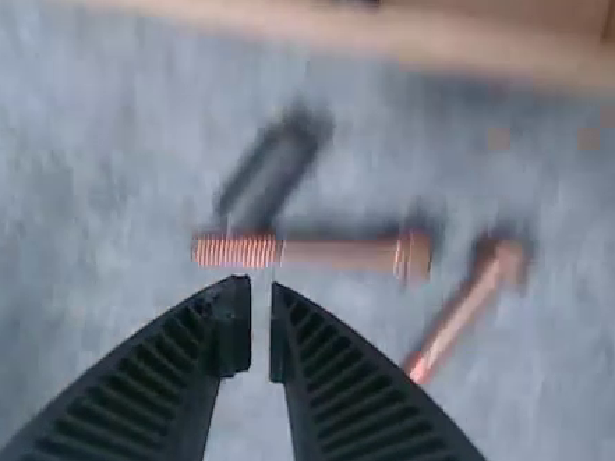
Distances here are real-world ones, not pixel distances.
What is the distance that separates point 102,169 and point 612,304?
0.554 ft

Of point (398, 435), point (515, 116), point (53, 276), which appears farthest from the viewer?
point (53, 276)

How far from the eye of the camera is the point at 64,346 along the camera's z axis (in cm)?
21.8

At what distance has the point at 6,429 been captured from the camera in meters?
0.229

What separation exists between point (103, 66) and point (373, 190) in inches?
3.67

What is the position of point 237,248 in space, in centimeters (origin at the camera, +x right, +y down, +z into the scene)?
(-2.2, 0.6, 19.8)

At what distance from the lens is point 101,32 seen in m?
0.192

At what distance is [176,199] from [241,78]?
4.5cm

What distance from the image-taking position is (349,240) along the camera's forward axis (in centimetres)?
20.3

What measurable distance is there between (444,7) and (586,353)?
0.392 feet

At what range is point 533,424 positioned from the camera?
21.6cm

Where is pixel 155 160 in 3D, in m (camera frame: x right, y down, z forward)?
(-0.049, -0.022, 0.200)

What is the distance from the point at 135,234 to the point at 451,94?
0.110m

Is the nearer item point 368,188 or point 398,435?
point 398,435

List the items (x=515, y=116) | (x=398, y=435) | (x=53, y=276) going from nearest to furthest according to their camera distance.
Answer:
(x=398, y=435)
(x=515, y=116)
(x=53, y=276)

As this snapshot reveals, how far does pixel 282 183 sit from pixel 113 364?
9.3 centimetres

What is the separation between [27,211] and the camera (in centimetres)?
20.6

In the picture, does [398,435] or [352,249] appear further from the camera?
[352,249]

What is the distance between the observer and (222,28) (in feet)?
0.622

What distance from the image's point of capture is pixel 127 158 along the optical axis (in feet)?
0.658

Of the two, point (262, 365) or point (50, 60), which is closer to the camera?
point (50, 60)

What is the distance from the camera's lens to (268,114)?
0.639 feet

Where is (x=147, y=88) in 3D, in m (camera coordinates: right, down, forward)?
(-0.050, -0.045, 0.195)
